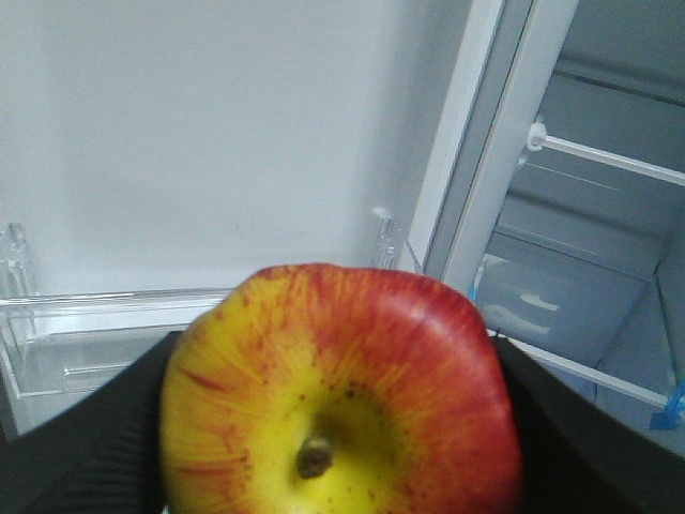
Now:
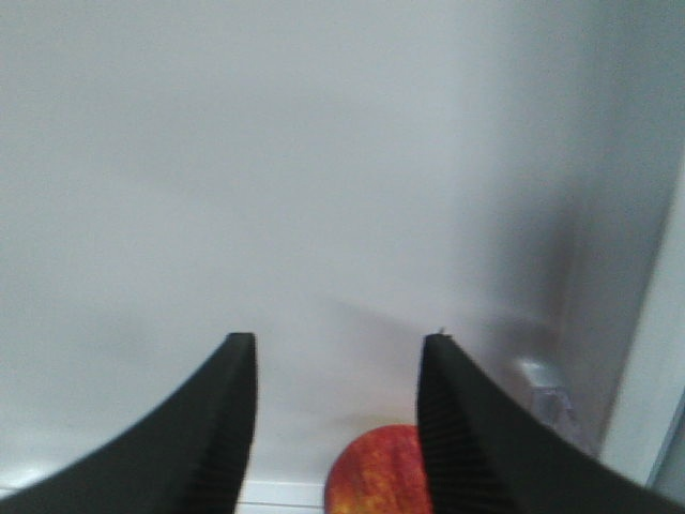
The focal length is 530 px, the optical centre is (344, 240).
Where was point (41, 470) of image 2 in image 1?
[81, 298]
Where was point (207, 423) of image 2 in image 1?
on the gripper
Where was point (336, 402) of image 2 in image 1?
[272, 237]
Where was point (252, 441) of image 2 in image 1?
on the gripper
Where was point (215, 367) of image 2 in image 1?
on the gripper
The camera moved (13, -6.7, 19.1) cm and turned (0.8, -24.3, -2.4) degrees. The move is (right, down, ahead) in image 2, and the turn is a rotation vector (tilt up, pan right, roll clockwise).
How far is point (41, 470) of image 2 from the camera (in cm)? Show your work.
In image 1: (81, 298)
Lens distortion: small
Corrected for the turn = (81, 298) rotated by (-0.8, 24.3, 2.4) degrees = (322, 294)
Disparity in x = 322 - 41 = 281 px
Pixels from centre = 322 - 344 = -22 px
Depth = (focal length × move right - pixels from centre × move ahead) / disparity = (530 × 13 - (-22) × 19.1) / 281 = (6890 - (-420.2)) / 281 = 7310.2 / 281 = 26.0 cm
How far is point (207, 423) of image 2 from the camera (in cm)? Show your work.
In image 1: it moves with the camera, so can't triangulate
Depth ≈ 7.9 cm
